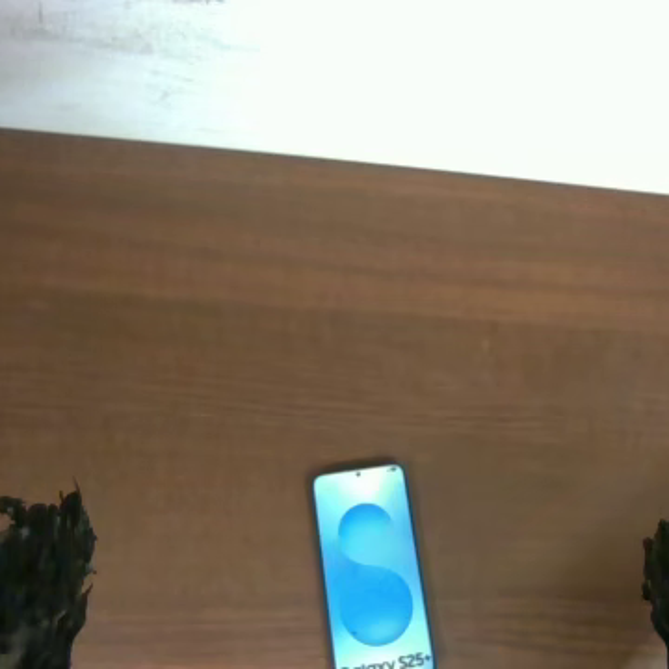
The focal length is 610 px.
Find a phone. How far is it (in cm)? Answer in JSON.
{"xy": [376, 612], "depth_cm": 45.0}
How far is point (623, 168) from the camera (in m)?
0.564
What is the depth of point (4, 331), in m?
0.479
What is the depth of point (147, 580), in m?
0.442
